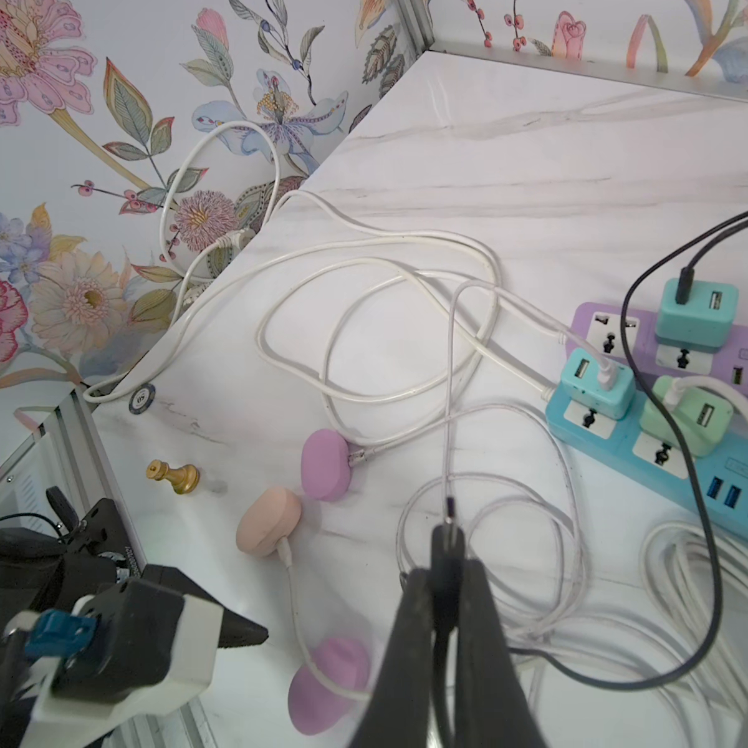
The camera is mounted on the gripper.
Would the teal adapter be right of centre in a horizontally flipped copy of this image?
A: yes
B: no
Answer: B
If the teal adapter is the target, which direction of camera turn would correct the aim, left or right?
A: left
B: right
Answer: B
